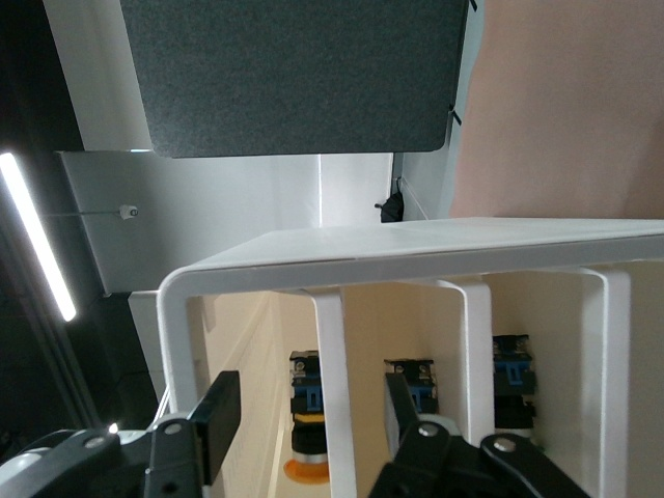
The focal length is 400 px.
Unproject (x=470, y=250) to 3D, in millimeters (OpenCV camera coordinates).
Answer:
(57, -1, 170)

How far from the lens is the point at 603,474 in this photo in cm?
19.7

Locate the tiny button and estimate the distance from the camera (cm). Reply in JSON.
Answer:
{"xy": [308, 424], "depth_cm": 24.7}

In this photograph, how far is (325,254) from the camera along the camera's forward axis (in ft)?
0.569

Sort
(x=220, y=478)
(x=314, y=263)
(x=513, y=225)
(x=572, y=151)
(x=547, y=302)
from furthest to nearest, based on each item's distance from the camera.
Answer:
(x=572, y=151), (x=513, y=225), (x=547, y=302), (x=220, y=478), (x=314, y=263)

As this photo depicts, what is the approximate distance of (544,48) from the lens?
389 millimetres

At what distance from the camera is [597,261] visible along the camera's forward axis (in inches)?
6.85

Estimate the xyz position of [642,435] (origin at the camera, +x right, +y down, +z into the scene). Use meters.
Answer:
(0.180, 0.107, 0.234)

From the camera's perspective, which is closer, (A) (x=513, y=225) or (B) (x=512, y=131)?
(A) (x=513, y=225)

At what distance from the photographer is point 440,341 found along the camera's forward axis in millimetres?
237

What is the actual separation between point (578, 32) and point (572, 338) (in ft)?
0.904

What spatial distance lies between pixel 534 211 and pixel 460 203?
202 millimetres

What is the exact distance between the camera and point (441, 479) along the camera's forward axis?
0.097 metres

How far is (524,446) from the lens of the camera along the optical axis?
106 millimetres

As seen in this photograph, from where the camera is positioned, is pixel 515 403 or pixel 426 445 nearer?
pixel 426 445

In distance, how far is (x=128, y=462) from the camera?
107mm

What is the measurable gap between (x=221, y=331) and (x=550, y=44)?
39.3cm

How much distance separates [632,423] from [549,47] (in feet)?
1.090
